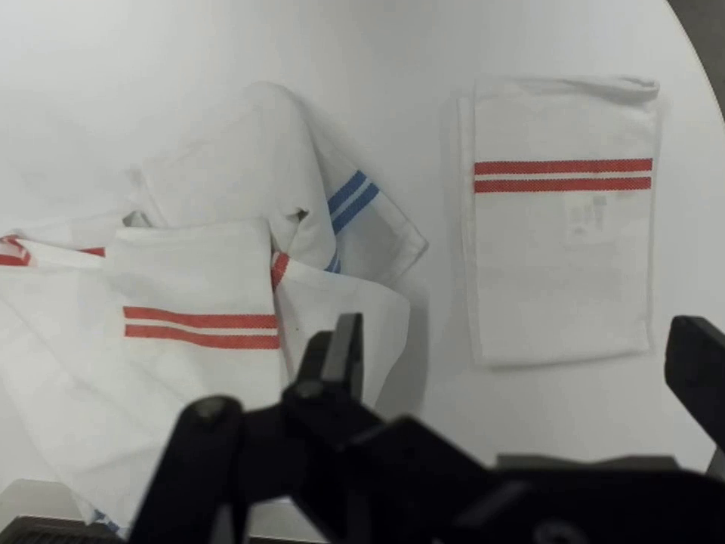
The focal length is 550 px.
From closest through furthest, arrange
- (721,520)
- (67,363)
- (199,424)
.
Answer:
(721,520), (199,424), (67,363)

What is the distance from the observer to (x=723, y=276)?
0.451 meters

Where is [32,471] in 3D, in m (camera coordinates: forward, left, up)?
(0.563, 0.318, -0.193)

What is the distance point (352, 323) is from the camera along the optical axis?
15.3 centimetres

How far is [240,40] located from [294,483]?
41.1 centimetres

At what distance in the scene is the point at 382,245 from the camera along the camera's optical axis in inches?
18.62

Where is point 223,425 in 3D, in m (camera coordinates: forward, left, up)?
(0.107, 0.026, -0.029)

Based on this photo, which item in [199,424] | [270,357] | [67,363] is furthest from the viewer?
[67,363]

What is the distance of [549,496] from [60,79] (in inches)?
20.06

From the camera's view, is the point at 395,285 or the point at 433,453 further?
the point at 395,285

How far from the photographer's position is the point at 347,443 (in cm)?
9.7

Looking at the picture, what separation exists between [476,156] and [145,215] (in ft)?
0.905

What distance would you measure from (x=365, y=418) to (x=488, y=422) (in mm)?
429

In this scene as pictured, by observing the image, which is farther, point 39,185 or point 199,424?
point 39,185

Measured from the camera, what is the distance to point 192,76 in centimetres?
45.9

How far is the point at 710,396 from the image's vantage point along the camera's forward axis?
13.0 centimetres

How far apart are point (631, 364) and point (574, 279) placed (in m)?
0.096

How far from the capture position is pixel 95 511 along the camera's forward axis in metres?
0.455

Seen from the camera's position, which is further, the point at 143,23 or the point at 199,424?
the point at 143,23

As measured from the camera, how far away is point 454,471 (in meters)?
0.086

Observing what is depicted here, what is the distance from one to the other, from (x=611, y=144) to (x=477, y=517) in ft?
1.403

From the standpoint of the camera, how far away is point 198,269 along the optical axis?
1.336 ft

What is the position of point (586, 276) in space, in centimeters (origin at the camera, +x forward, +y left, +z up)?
(46.1, -19.2, -0.4)
